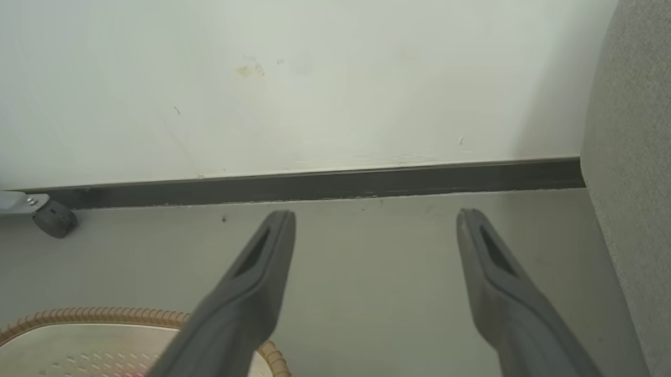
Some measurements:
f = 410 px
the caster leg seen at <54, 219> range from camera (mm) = 707
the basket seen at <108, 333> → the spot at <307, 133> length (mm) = 305
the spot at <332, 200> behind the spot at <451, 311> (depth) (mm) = 182
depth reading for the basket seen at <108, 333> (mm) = 361
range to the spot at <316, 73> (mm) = 480
